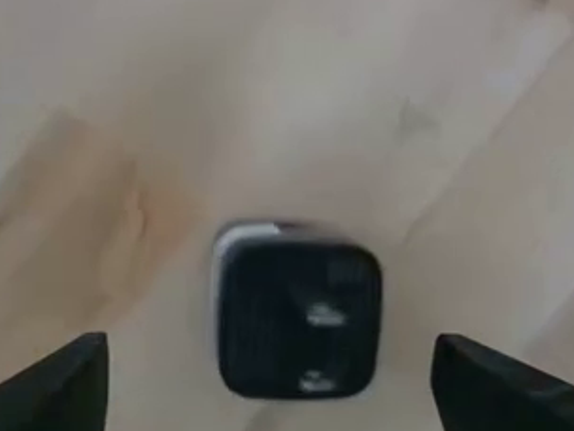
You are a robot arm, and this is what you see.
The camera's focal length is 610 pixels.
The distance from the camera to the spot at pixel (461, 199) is 20.3 centimeters.
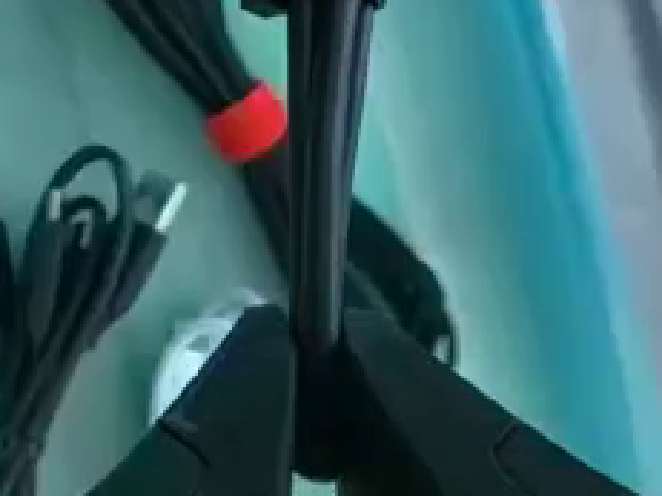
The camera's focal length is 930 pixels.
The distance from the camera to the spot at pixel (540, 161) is 25.8 centimeters.
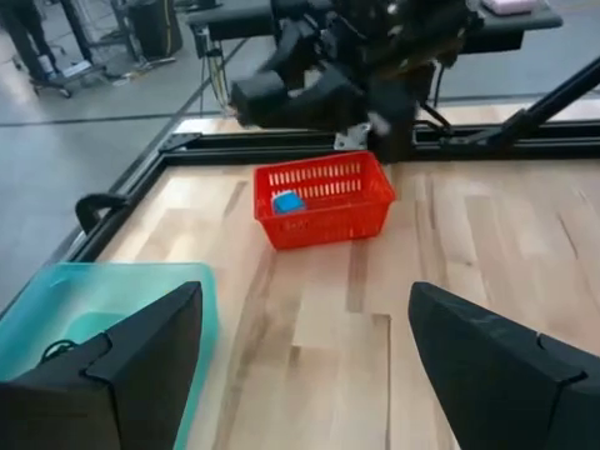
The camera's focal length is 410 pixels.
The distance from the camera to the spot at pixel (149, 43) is 365.2 centimeters.
